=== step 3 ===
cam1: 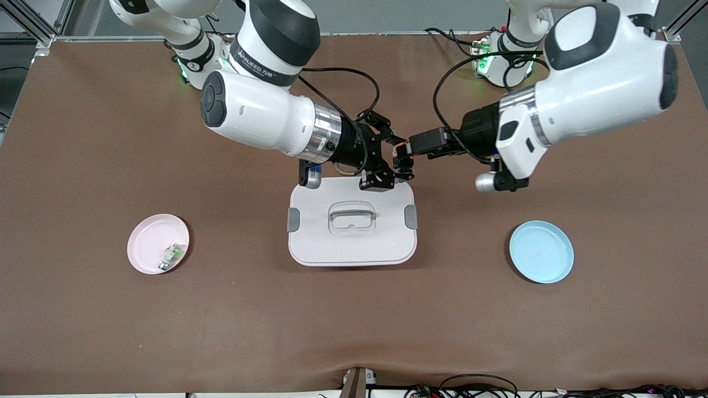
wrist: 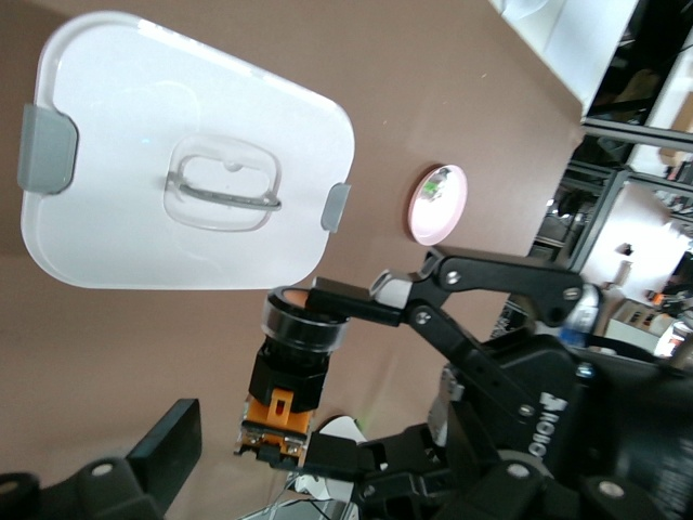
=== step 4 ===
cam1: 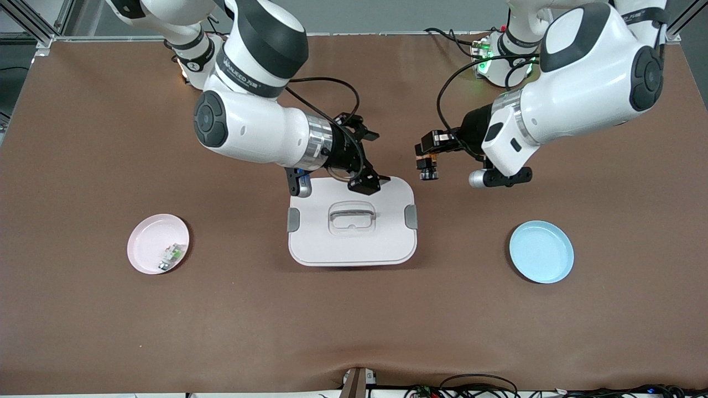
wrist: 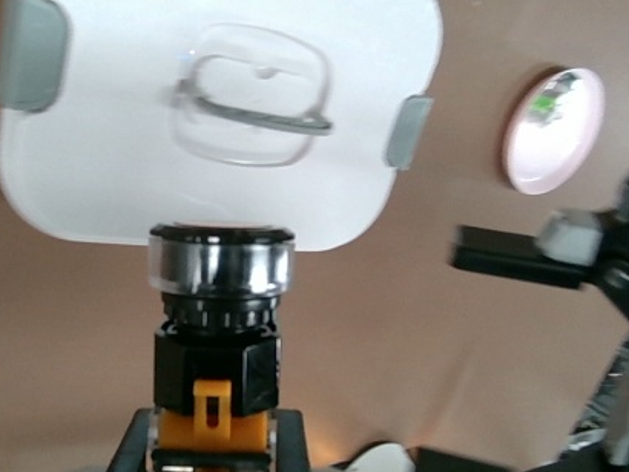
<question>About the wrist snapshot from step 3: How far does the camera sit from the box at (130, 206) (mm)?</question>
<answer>approx. 376 millimetres</answer>
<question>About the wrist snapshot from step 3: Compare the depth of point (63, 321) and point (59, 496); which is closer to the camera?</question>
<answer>point (59, 496)</answer>
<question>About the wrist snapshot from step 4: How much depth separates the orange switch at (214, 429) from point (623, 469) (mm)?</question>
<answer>approx. 99 millimetres</answer>
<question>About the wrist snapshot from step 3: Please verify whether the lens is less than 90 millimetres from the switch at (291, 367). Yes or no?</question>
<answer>no</answer>
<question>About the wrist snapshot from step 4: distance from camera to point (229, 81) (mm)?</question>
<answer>approx. 403 millimetres</answer>
